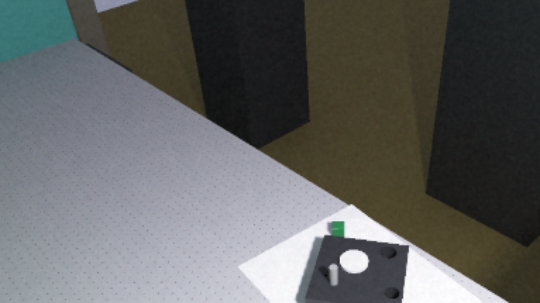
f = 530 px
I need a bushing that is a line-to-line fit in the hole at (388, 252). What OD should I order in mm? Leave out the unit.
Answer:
32
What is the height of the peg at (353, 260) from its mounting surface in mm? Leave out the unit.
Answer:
7
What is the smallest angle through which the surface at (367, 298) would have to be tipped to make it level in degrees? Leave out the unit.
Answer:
0
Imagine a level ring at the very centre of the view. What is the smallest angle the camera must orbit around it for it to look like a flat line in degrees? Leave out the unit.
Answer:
34
